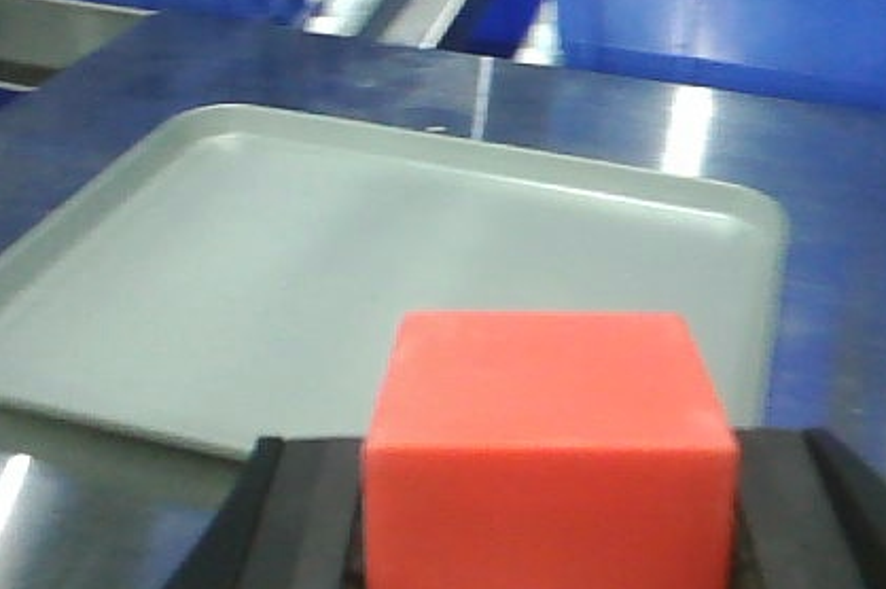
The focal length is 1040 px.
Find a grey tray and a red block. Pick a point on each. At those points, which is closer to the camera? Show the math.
Grey tray: at (352, 280), depth ~ 50.0 cm
Red block: at (545, 522), depth ~ 9.2 cm
Compare the depths: 9.2 < 50.0
Closer to the camera: red block
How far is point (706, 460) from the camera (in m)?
0.090
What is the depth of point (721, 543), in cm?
9.3
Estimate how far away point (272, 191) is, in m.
0.556
